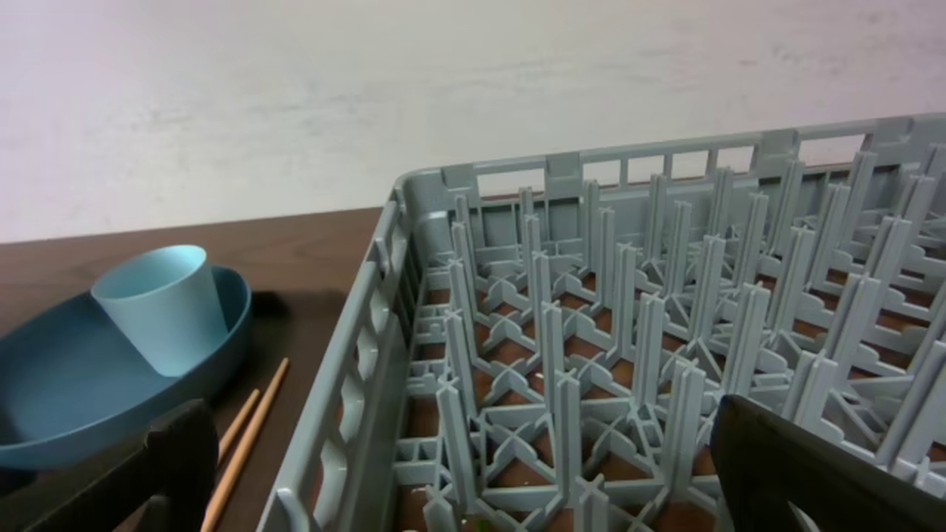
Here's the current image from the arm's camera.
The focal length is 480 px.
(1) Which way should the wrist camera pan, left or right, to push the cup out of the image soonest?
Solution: Right
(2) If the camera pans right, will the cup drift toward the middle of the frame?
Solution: No
